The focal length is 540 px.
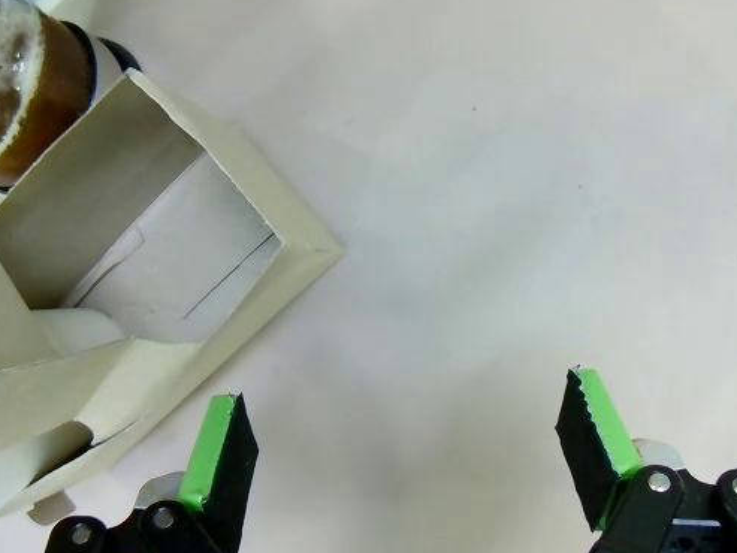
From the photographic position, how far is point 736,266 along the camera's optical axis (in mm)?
213

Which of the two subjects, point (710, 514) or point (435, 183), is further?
point (435, 183)

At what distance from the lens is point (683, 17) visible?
218mm

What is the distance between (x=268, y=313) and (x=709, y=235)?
0.666 feet

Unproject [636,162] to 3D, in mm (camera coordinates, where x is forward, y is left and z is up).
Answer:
(222, -121, 51)

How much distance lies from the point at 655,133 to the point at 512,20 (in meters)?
0.09

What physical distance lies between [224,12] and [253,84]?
48mm

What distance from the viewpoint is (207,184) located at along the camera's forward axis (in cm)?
25.3

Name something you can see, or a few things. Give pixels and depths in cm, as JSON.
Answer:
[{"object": "carrier", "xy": [153, 239], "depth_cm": 25.7}, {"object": "dark drink", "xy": [2, 91], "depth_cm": 17.5}]

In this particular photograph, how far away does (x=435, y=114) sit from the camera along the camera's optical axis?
0.777 feet

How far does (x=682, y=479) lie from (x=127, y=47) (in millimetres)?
312

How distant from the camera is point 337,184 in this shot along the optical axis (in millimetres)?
244

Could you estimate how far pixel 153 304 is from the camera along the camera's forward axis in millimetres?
256

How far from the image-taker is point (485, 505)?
0.754ft

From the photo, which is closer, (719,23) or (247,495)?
(247,495)

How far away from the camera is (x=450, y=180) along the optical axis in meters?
0.23

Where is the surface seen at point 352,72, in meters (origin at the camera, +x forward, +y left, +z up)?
(0.244, 0.008, 0.096)

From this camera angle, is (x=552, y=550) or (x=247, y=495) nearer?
(x=247, y=495)
